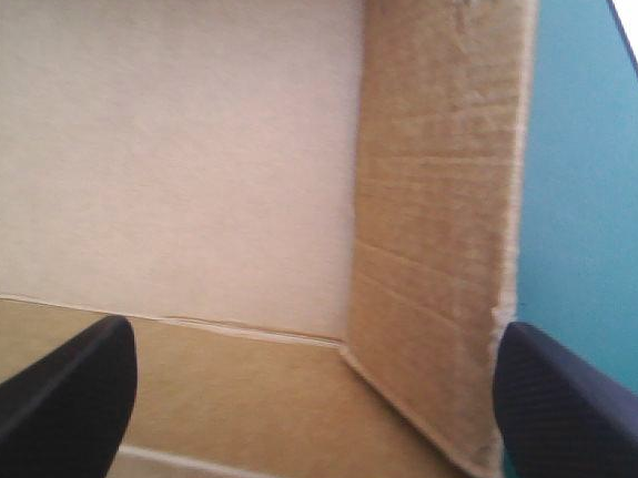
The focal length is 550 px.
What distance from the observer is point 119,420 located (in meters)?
0.114

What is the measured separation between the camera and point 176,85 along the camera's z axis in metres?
0.271

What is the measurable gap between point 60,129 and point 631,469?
0.950 feet

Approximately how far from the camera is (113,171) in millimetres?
283

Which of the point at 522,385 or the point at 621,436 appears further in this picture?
the point at 522,385

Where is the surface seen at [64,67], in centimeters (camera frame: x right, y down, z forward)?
(-13.2, -9.0, 28.2)

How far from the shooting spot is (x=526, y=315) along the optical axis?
245 mm

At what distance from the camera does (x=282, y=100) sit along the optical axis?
0.261 metres

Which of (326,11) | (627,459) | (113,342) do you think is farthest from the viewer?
(326,11)

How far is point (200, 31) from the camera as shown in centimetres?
26.5

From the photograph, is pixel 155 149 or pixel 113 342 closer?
pixel 113 342

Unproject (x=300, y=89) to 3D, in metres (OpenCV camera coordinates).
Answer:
(-0.009, -0.071, 0.258)

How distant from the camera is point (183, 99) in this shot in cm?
27.1

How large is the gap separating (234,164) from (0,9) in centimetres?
15.3

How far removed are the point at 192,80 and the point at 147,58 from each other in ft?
0.088

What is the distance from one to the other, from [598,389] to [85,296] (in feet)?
0.853

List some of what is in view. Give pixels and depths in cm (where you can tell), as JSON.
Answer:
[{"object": "raised brown wall", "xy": [434, 250]}, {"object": "tray floor", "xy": [157, 140], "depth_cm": 27.6}]

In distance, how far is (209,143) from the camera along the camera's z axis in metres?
0.271
